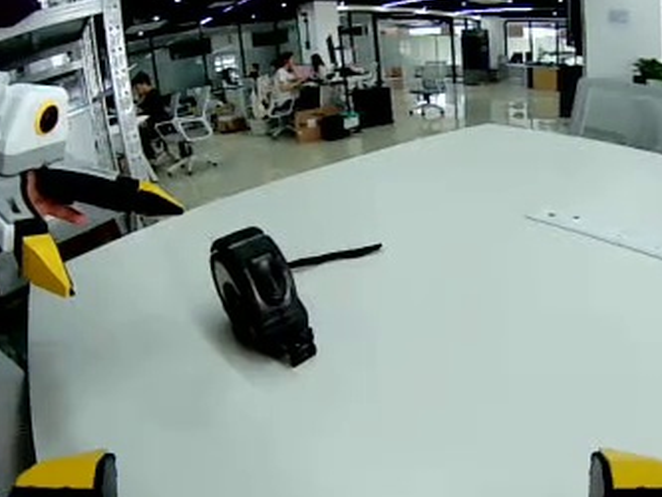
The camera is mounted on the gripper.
Question: I need the depth offset of the surface at x=247, y=56 relative to the surface at x=643, y=114, please.
Answer: 16.3 ft

Question: Is the surface at x=394, y=474 farther from the camera than the surface at x=152, y=114? (Y/N)
Answer: N

Question: Quick one: the surface at x=261, y=104 or the surface at x=541, y=305, which is farther out from the camera?
Answer: the surface at x=261, y=104

